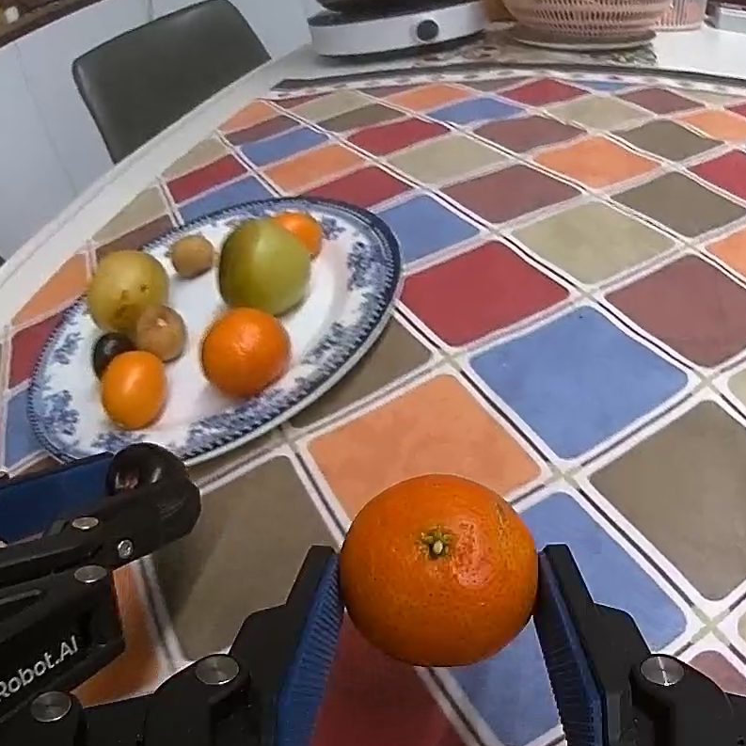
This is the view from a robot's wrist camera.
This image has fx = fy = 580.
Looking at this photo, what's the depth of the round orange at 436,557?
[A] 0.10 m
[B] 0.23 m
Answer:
[A]
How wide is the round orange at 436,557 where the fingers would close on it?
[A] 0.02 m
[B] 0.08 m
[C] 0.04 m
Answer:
[C]
